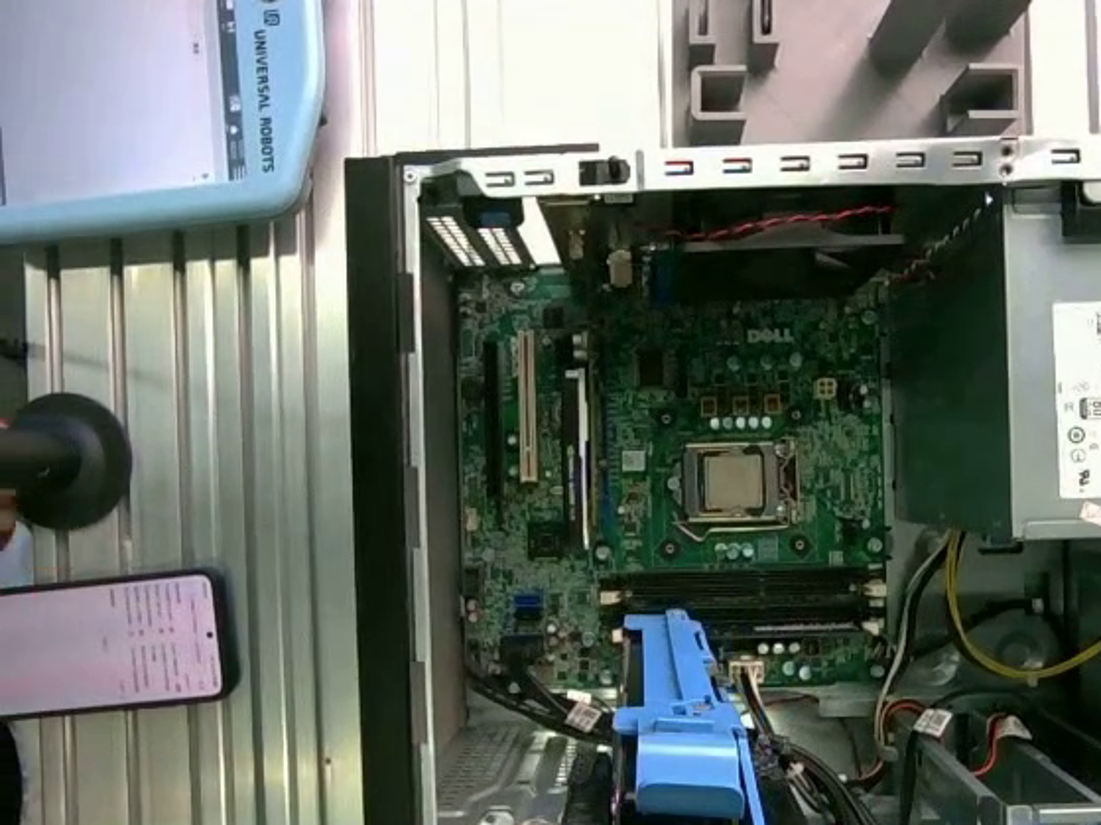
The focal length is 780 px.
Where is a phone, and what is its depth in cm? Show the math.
Pixel: (132, 640)
Edge pixels: (108, 579), (120, 707)
Apparent size = √((120 − 108)² + (707 − 579)²) = 129 px
Physical size ≈ 7.7 cm
Depth = focal length × physical size / apparent size = 780 × 7.7 / 129 = 46.6 cm
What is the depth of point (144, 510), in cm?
47.4
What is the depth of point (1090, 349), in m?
0.307
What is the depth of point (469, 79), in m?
0.469
